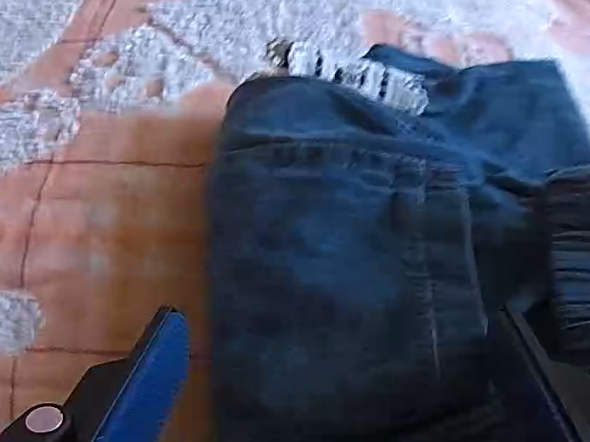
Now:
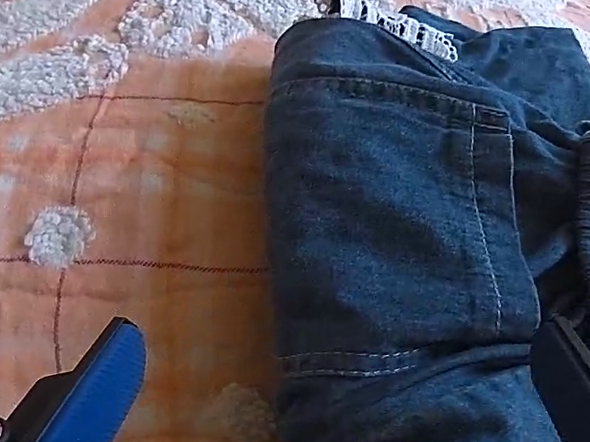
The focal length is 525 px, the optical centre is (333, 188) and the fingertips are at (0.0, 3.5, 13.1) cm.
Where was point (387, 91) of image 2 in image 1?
[329, 155]
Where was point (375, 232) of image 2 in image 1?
[306, 320]
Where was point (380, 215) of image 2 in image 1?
[312, 300]
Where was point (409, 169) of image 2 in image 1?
[349, 240]
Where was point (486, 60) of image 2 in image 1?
[460, 102]
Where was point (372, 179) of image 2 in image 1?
[304, 261]
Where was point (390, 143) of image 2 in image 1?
[328, 214]
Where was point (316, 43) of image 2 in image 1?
[258, 108]
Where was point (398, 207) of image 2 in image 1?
[332, 289]
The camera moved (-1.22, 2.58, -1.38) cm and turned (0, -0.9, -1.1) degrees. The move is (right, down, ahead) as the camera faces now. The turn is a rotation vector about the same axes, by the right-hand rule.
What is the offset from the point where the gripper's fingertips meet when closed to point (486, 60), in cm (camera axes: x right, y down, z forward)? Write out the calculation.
Match in image 1: (460, 102)
Lens distortion: too large to triangulate
Estimated depth ≈ 24.2 cm
Right of the camera ≈ 7.4 cm
Down from the camera ≈ -6.2 cm
From the fingertips = (right, down, depth) - fingertips = (7.4, -6.2, 24.2) - (0.0, 3.5, 13.1) = (7.4, -9.7, 11.1) cm
Between the fingers? no
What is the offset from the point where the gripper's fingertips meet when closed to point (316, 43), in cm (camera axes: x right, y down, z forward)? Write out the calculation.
Match in image 1: (258, 108)
Lens distortion: small
Corrected for the turn = (258, 108) rotated by (0, 0.9, 1.1) degrees = (268, 107)
Parallax in y = 107 - 43 = 64 px
Pixels from centre = 107 - 188 = -81 px
Depth = (focal length * move down - pixels from centre * move ahead) / parallax = (525 * 2.58 - (-81) * (-1.38)) / 64 = (1354.5 - 111.78) / 64 = 1242.72 / 64 = 19.4 cm
Right of the camera = (x - centre x) * depth / focal length = (316 - 333) * 19.4 / 525 = -0.6 cm
Down from the camera = (y - centre y) * depth / focal length = (43 - 188) * 19.4 / 525 = -5.4 cm
From the fingertips = (right, down, depth) - fingertips = (-0.6, -5.4, 19.4) - (0.0, 3.5, 13.1) = (-0.6, -8.9, 6.3) cm
Between the fingers? no
